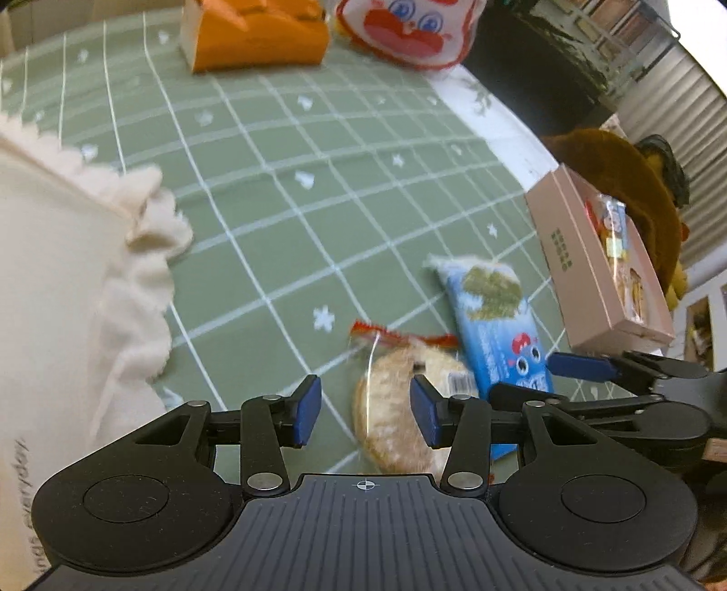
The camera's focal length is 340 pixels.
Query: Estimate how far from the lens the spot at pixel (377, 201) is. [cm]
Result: 26.2 centimetres
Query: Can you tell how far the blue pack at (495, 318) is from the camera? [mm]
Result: 232 millimetres
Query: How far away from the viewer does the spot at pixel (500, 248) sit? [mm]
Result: 305 millimetres
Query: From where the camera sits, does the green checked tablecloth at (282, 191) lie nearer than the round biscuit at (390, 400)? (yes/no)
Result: no
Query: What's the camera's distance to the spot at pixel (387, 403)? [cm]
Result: 17.3 centimetres
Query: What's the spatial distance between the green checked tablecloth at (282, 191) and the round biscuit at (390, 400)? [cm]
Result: 15.8 centimetres
